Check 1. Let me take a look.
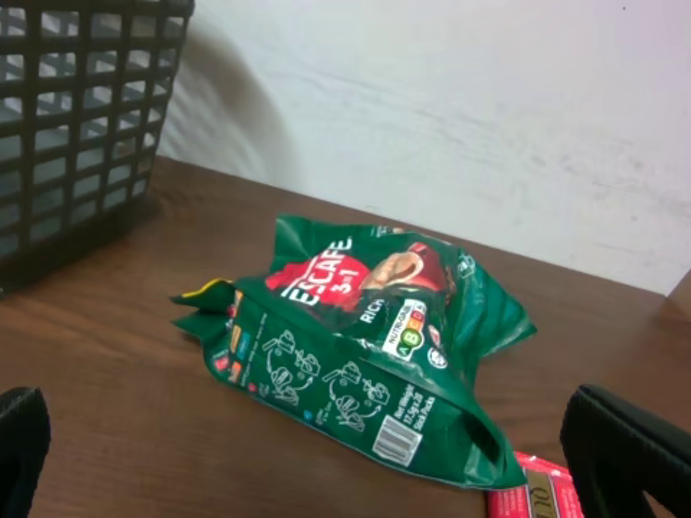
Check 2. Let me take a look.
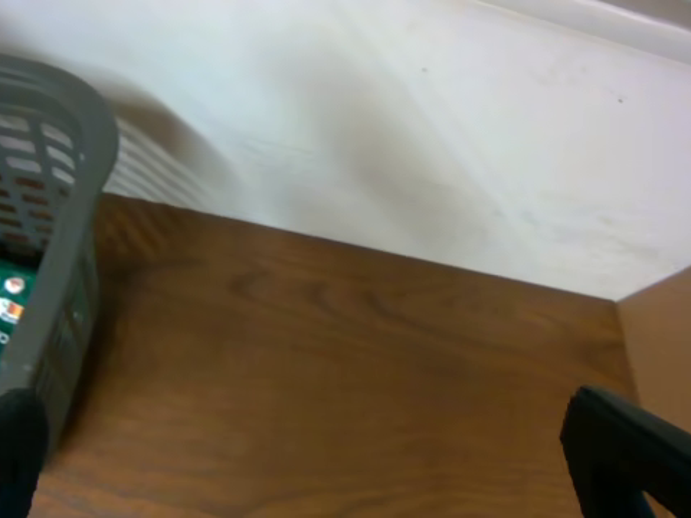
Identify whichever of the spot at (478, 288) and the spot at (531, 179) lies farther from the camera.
The spot at (478, 288) is the more distant one.
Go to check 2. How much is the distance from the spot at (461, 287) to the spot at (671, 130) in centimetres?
Straight line: 30.0 centimeters.
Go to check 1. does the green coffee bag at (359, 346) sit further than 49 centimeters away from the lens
No.
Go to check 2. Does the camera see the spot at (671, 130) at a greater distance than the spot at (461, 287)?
No.
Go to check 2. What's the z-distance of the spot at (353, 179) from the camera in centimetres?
I'd say 52.6 centimeters.
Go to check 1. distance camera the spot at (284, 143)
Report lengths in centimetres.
It's about 59.3 centimeters away.
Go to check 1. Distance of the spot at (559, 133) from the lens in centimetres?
Around 59.0 centimeters.
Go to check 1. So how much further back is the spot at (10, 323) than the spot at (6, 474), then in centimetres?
About 21.8 centimeters.
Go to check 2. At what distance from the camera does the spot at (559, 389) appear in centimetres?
Close to 62.8 centimeters.
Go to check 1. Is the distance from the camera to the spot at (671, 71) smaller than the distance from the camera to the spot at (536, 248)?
Yes.
